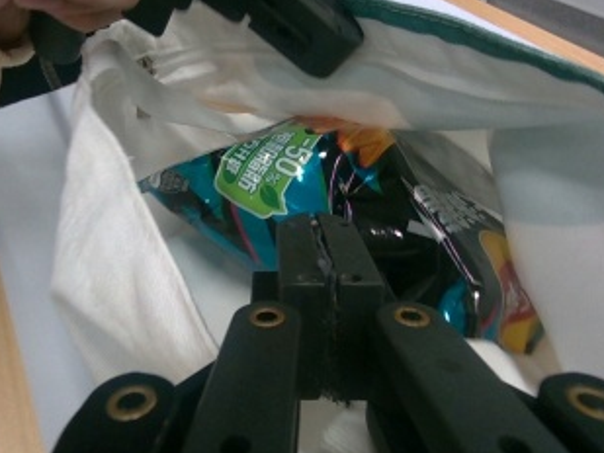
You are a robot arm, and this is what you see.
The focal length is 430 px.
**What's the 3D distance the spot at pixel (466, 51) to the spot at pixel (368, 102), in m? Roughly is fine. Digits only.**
0.04

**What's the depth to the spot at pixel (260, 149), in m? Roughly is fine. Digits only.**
0.19

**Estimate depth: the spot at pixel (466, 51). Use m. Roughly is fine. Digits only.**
0.15

